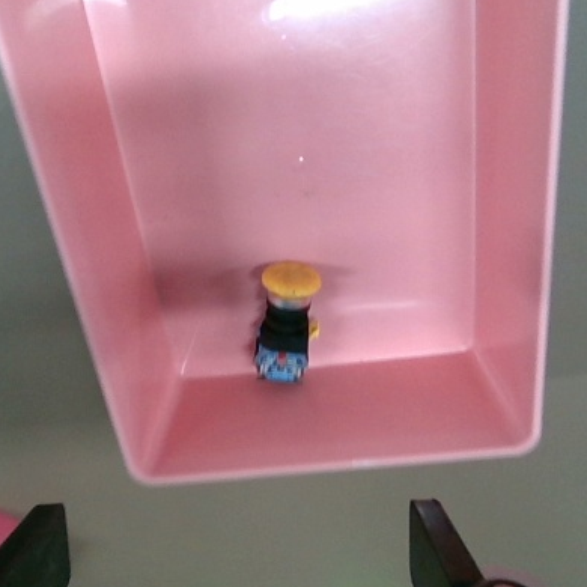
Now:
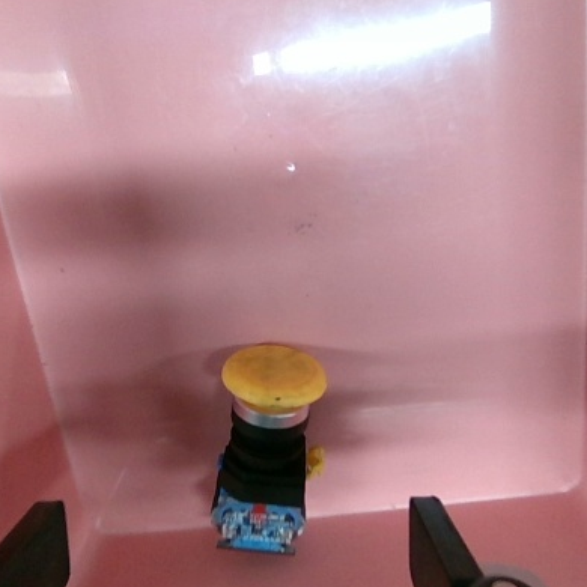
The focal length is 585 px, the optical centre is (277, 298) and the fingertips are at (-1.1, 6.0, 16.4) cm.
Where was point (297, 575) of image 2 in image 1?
[303, 395]
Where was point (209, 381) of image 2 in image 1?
[254, 283]
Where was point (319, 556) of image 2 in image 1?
[316, 385]
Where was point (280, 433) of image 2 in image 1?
[294, 312]
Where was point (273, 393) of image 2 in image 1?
[291, 289]
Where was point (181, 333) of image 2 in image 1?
[235, 253]
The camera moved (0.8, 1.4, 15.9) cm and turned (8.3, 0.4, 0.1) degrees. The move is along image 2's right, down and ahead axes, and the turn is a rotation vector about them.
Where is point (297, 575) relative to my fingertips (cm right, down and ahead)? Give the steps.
Same point in image 1: (303, 395)
Lens distortion: small
Without the rotation = (303, 395) rotated by (-8.3, -0.4, -0.1) degrees = (300, 485)
Parallax in y = 485 - 575 = -90 px
Pixels from centre = 485 - 298 = 187 px
Depth = (focal length * move down - pixels from centre * move ahead) / parallax = (585 * 1.4 - 187 * 15.9) / (-90) = (819 - 2973.3) / (-90) = -2154.3 / (-90) = 23.9 cm
Right of the camera = (x - centre x) * depth / focal length = (297 - 277) * 23.9 / 585 = 0.8 cm
Down from the camera = (y - centre y) * depth / focal length = (575 - 298) * 23.9 / 585 = 11.3 cm
Offset = (right, down, depth) - fingertips = (0.8, 11.3, 23.9) - (-1.1, 6.0, 16.4) = (1.9, 5.3, 7.5) cm
Would closing now pinch that exact spot? no
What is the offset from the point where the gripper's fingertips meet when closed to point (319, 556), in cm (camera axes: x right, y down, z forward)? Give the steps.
Same point in image 1: (316, 385)
Lens distortion: small
Without the rotation = (316, 385) rotated by (-8.3, -0.4, -0.1) degrees = (313, 474)
Parallax in y = 474 - 556 = -82 px
Pixels from centre = 474 - 298 = 176 px
Depth = (focal length * move down - pixels from centre * move ahead) / parallax = (585 * 1.4 - 176 * 15.9) / (-82) = (819 - 2798.4) / (-82) = -1979.4 / (-82) = 24.1 cm
Right of the camera = (x - centre x) * depth / focal length = (319 - 277) * 24.1 / 585 = 1.7 cm
Down from the camera = (y - centre y) * depth / focal length = (556 - 298) * 24.1 / 585 = 10.6 cm
Offset = (right, down, depth) - fingertips = (1.7, 10.6, 24.1) - (-1.1, 6.0, 16.4) = (2.8, 4.6, 7.7) cm
Would closing now pinch that exact spot? no
